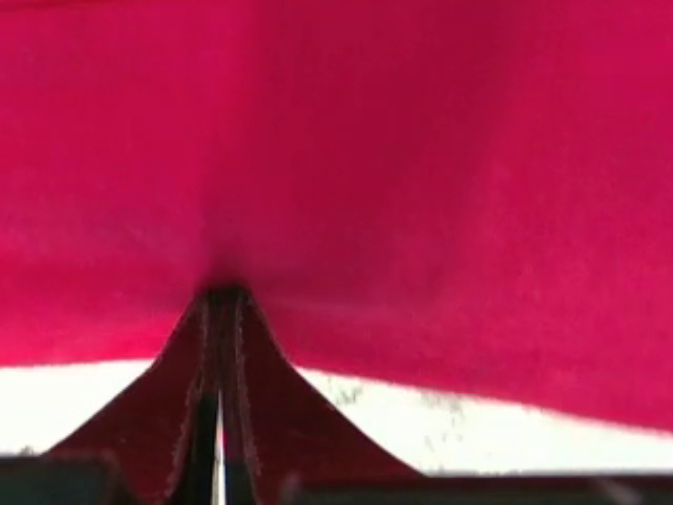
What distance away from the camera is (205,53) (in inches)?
4.75

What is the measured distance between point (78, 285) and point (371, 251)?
0.052 metres

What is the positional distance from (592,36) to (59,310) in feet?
0.326

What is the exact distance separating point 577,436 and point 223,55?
0.101 m

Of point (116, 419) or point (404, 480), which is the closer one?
point (404, 480)

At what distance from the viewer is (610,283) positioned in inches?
5.38

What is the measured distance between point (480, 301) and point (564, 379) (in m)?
0.022

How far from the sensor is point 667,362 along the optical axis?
0.143 metres

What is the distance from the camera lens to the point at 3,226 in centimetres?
13.4

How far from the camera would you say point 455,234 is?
0.135m

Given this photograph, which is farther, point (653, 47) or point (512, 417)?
point (512, 417)

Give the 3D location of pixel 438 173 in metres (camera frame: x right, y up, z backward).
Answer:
(0.015, 0.012, -0.130)

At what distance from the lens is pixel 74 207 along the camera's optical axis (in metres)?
0.132

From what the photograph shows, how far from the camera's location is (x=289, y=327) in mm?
149

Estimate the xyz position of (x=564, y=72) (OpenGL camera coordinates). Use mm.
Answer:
(32, 26, -121)

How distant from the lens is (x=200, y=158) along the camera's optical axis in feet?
0.422

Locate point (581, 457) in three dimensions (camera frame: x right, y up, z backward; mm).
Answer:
(47, -40, -170)

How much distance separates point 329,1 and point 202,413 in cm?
6.1

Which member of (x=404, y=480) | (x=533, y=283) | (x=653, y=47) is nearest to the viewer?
(x=404, y=480)

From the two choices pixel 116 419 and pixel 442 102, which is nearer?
pixel 116 419

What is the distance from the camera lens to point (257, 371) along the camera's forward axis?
0.107 meters

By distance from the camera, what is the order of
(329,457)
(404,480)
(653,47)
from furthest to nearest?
(653,47) → (329,457) → (404,480)

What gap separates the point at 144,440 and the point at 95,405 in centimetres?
10.4
